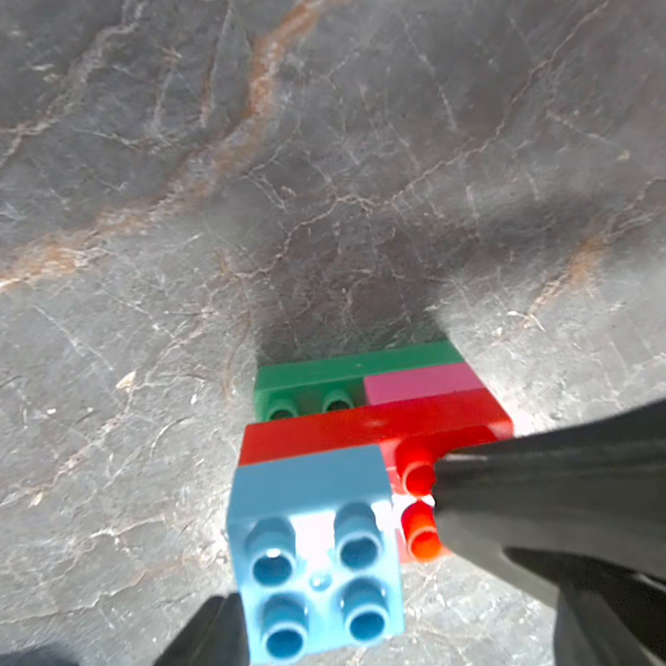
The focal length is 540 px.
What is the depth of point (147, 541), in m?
0.182
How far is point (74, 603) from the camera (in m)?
0.184
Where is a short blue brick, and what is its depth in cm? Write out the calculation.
Position in the image: (312, 524)
Opposite edges: (234, 569), (397, 542)
Span in pixels = sqrt((397 - 234)^2 + (569 - 542)^2) = 165 px
Real span ≈ 3.1 cm
Distance = focal length * real span / span in pixels = 540 * 3.1 / 165 = 10.1 cm
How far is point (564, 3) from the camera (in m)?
0.159
